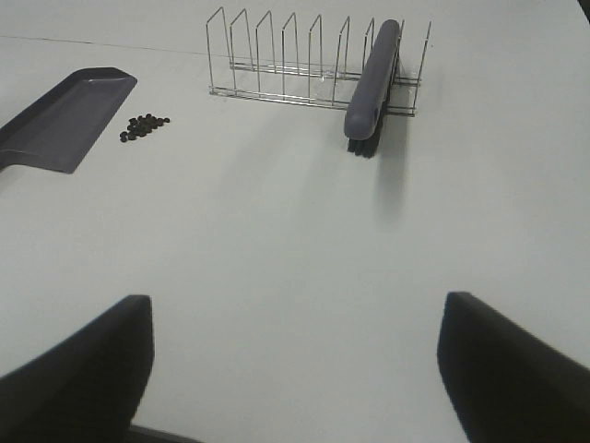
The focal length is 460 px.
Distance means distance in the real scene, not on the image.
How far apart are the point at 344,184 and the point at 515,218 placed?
0.614 feet

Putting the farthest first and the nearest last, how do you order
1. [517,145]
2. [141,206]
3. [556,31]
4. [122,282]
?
[556,31], [517,145], [141,206], [122,282]

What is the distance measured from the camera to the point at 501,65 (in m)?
0.72

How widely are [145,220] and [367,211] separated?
0.24m

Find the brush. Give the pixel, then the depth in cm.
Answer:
(373,88), 47.7 cm

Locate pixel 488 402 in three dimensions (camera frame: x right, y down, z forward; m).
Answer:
(0.040, 0.041, 0.096)

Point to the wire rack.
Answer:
(304, 65)

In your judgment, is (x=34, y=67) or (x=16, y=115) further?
(x=34, y=67)

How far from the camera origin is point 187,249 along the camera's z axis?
466 millimetres

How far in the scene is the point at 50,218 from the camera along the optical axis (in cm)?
49.6

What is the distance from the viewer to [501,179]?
542 mm

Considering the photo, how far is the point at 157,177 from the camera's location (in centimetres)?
54.4

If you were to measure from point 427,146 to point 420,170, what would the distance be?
50 millimetres

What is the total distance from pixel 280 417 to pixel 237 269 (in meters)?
0.15

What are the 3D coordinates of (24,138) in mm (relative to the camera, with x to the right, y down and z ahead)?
(-348, -86, 598)

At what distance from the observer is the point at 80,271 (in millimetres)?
447

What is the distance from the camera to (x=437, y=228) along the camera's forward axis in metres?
0.49

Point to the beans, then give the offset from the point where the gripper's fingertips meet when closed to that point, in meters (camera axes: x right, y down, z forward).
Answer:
(144, 127), offset (-0.200, -0.134, 0.493)

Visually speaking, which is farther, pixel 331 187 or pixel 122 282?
pixel 331 187

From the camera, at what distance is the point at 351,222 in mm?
493
